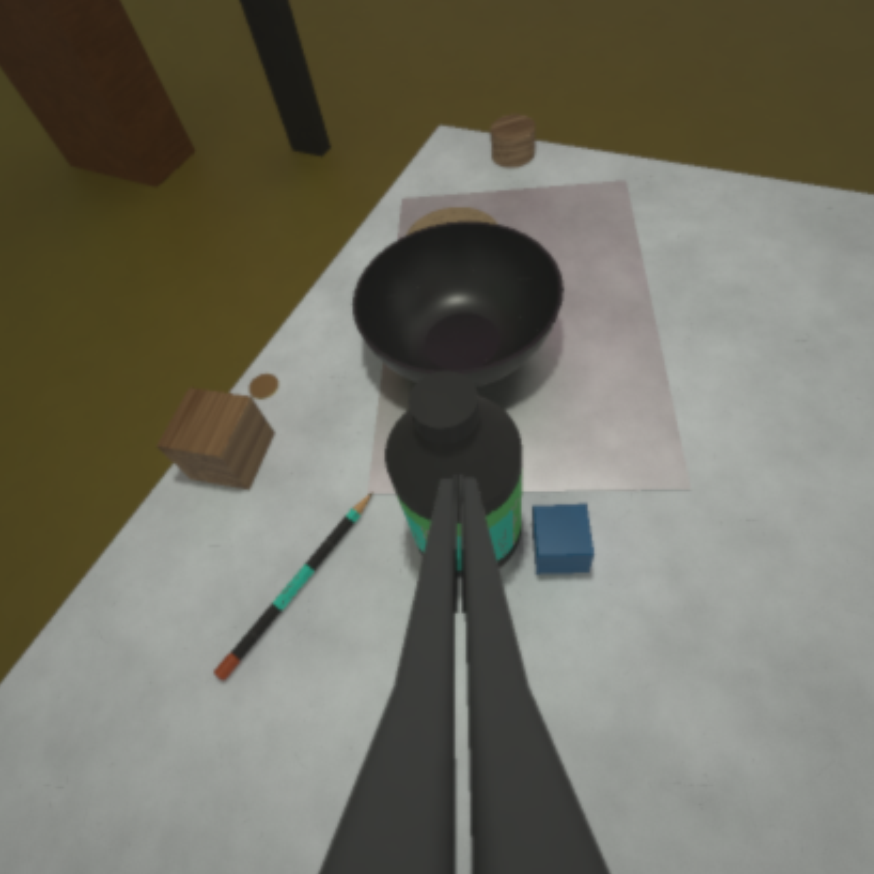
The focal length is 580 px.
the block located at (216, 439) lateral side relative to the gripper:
Left
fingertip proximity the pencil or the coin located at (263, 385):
The pencil
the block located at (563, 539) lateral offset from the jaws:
Right 0.061 m
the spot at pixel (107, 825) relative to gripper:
Left 0.179 m, down 0.240 m, forward 0.065 m
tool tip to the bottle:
0.117 m
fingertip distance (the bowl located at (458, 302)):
0.344 m
